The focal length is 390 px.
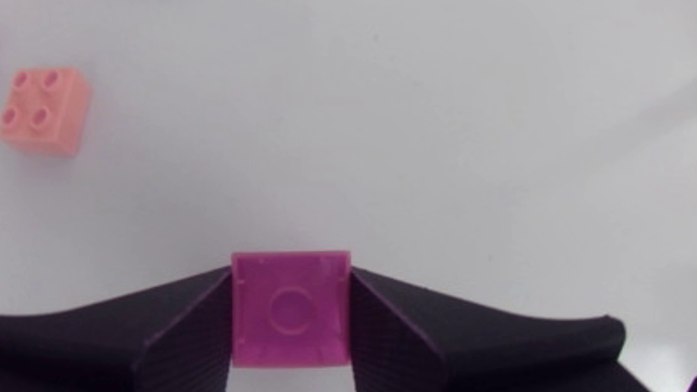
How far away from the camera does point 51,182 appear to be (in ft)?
0.393

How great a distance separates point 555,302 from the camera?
0.156 meters

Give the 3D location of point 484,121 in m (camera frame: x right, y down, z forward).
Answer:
(0.063, -0.033, 0.168)

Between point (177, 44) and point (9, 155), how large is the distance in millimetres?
91

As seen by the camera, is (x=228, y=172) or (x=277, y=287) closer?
(x=277, y=287)

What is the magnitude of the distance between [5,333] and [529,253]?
177 mm

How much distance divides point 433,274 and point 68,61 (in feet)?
0.595

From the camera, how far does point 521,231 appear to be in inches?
6.28

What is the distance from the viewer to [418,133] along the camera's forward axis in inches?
6.24

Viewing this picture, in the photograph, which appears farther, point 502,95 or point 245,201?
point 502,95

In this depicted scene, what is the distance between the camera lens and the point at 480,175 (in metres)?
0.161

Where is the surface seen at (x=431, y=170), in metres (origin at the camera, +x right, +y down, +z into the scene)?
(0.034, -0.010, 0.156)

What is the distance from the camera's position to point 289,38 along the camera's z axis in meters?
0.156

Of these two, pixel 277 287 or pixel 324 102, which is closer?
pixel 277 287

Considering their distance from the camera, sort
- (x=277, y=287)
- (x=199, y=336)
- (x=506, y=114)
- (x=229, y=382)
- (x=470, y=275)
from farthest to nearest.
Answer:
(x=506, y=114)
(x=470, y=275)
(x=229, y=382)
(x=277, y=287)
(x=199, y=336)

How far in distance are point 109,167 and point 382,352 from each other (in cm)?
12.0

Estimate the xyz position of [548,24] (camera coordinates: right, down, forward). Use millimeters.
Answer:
(127, -102, 199)

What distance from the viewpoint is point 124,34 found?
0.140 metres

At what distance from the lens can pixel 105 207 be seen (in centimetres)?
12.4

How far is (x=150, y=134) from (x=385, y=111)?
9.6 cm

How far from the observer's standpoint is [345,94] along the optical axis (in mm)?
155

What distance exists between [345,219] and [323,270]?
0.047 meters

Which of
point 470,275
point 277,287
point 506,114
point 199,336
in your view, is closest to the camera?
point 199,336
